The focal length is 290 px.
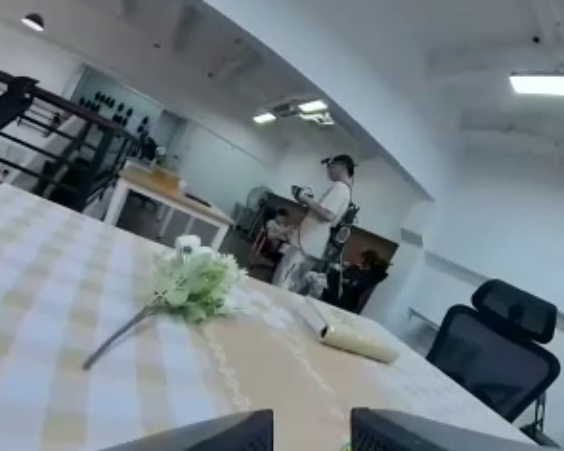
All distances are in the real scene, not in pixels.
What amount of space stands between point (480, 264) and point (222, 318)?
11.778ft

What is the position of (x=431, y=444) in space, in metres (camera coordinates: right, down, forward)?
(0.041, 0.059, 0.059)

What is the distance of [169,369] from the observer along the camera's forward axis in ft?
0.885

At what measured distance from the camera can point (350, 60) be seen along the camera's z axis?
2857mm

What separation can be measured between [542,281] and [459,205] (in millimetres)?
1516

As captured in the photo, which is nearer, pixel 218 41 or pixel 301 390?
pixel 301 390

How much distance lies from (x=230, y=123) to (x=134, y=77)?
194.2cm

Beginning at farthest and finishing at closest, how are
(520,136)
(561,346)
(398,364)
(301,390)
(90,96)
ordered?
(90,96)
(520,136)
(561,346)
(398,364)
(301,390)

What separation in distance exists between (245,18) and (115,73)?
354.2 centimetres

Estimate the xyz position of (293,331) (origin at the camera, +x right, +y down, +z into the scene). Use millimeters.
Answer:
(21, 211, 548)

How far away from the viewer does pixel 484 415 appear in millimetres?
524

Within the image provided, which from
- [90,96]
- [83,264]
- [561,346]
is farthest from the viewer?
[90,96]

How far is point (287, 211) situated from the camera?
528.0 centimetres

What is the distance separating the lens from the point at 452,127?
143.48 inches

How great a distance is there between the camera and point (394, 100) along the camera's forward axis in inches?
125.37

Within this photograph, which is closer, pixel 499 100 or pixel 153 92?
pixel 499 100

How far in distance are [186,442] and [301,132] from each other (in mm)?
6262

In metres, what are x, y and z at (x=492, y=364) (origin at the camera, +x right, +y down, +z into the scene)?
(0.866, 0.550, 0.918)

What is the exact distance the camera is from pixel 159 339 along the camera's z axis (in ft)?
1.036

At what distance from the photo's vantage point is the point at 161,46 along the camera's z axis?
15.797 ft

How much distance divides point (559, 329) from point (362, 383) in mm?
3255

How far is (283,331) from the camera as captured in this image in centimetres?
52.5

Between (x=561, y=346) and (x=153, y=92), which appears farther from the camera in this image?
(x=153, y=92)
